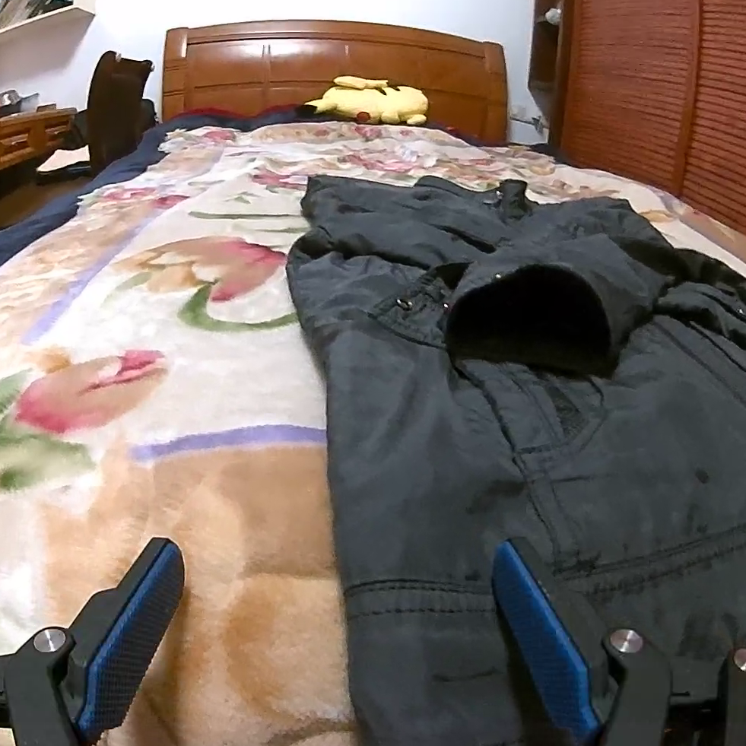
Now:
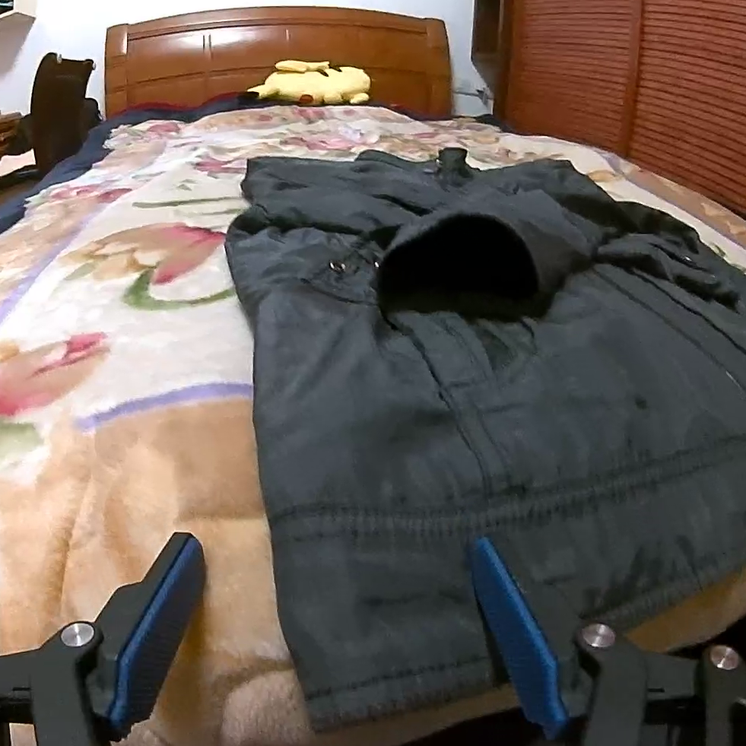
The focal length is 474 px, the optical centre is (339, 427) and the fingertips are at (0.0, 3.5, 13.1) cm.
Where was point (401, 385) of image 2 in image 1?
[478, 449]
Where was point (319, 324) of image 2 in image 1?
[392, 370]
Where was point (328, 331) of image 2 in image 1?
[401, 378]
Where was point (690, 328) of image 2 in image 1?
[745, 390]
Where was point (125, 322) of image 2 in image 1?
[182, 342]
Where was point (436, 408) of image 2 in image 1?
[512, 477]
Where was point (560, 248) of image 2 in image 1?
[627, 301]
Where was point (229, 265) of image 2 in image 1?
[290, 289]
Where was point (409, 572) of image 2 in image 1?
[480, 651]
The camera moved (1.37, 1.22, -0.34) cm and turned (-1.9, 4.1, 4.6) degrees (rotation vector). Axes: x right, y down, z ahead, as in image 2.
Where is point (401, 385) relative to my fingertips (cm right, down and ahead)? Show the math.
Match in image 1: (478, 449)
Lens distortion: too large to triangulate
Depth by eye ≈ 15.5 cm
Right of the camera = (x - centre x) × depth / focal length = (401 - 339) × 15.5 / 474 = 2.0 cm
Down from the camera = (y - centre y) × depth / focal length = (385 - 427) × 15.5 / 474 = -1.4 cm
Offset = (right, down, depth) - fingertips = (2.0, -1.4, 15.5) - (0.0, 3.5, 13.1) = (2.0, -4.9, 2.4) cm
Is that point where the fingertips would close? no
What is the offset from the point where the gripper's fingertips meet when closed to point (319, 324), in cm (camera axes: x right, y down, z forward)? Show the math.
Match in image 1: (392, 370)
Lens distortion: small
Without the rotation = (392, 370) rotated by (1.9, -4.1, -4.6) degrees = (353, 352)
Shift in x = 353 - 319 = 34 px
Pixels from centre = 353 - 339 = 14 px
Depth = (focal length × move right - pixels from centre × move ahead) / shift = (474 × 1.37 - 14 × (-0.34)) / 34 = (649.38 - (-4.76)) / 34 = 654.14 / 34 = 19.2 cm
Right of the camera = (x - centre x) × depth / focal length = (319 - 339) × 19.2 / 474 = -0.8 cm
Down from the camera = (y - centre y) × depth / focal length = (324 - 427) × 19.2 / 474 = -4.2 cm
Offset = (right, down, depth) - fingertips = (-0.8, -4.2, 19.2) - (0.0, 3.5, 13.1) = (-0.8, -7.7, 6.1) cm
Is that point where the fingertips would close? no
